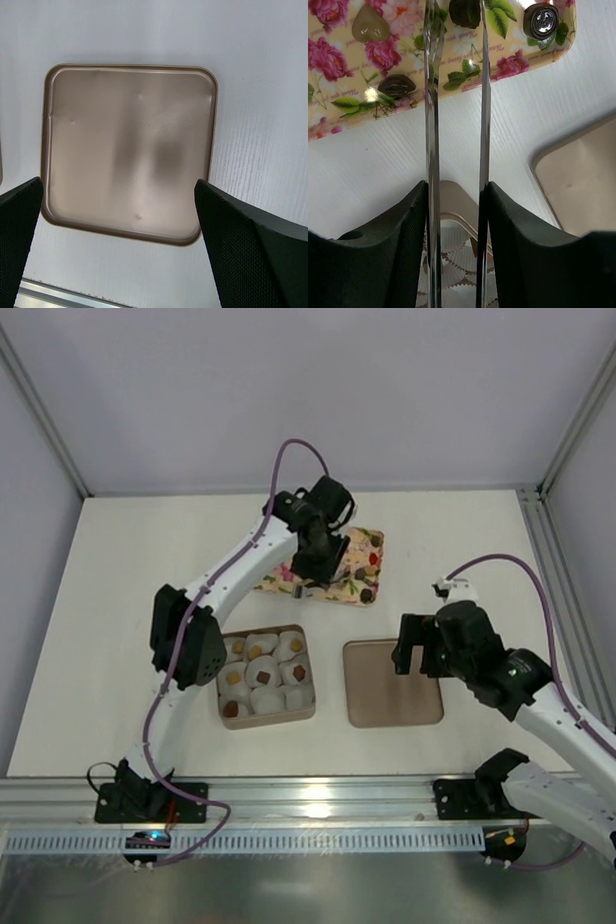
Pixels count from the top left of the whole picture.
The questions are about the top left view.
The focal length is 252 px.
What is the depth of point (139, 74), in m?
0.265
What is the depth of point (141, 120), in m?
0.269
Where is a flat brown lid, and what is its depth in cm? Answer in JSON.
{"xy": [130, 151], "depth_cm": 27.5}
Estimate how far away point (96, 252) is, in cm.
29.7
